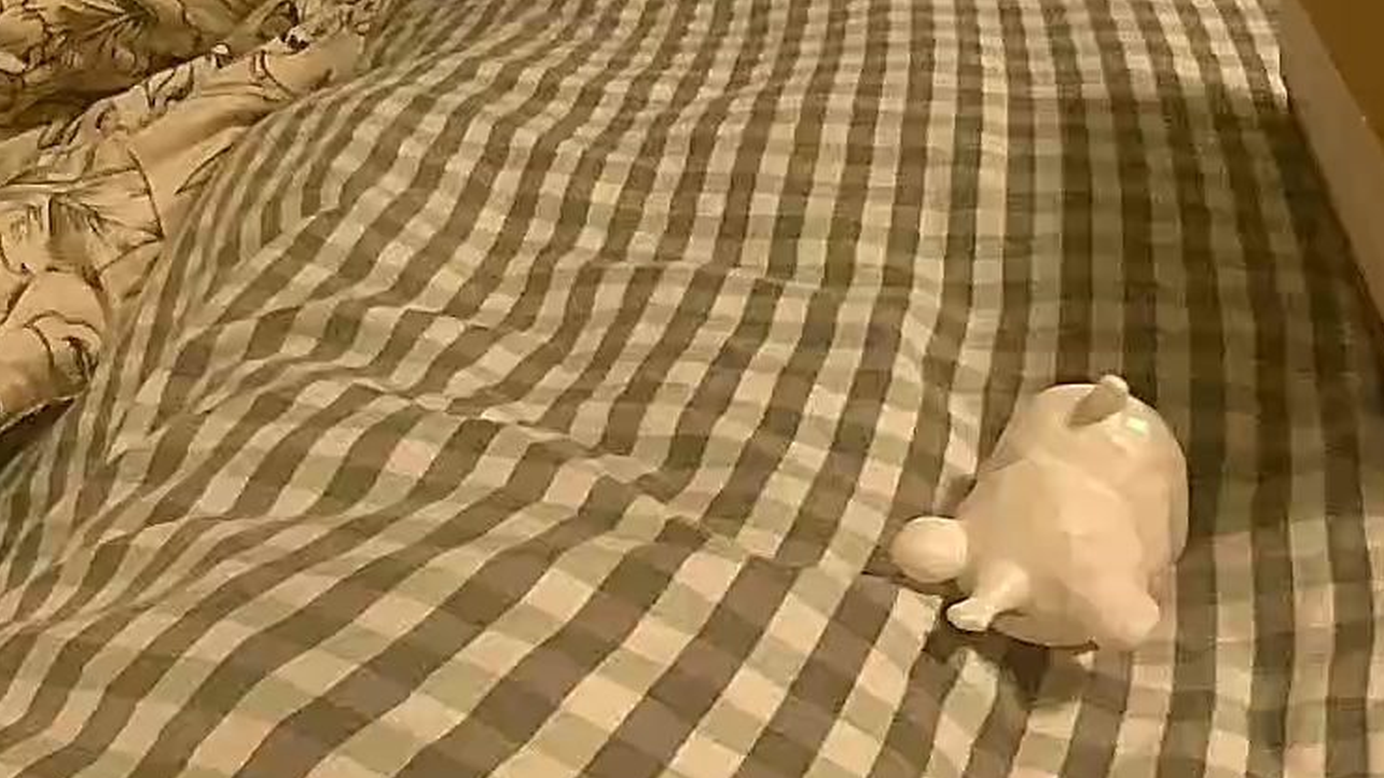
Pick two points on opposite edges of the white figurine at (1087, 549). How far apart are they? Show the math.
Physical span ≈ 5.0 cm
Opposite edges: (989, 457), (1159, 616)
Span in pixels = √((1159 - 989)² + (616 - 457)²) = 233 px
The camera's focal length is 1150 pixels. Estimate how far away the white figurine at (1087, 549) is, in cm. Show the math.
Distance from the camera = focal length × physical span / span in pixels = 1150 × 5.0 / 233 = 24.7 cm
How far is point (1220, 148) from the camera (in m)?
0.366
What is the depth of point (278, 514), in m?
0.218
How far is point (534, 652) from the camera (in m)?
0.179
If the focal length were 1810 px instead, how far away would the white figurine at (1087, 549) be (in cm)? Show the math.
Distance from the camera = focal length × physical span / span in pixels = 1810 × 5.0 / 233 = 38.8 cm
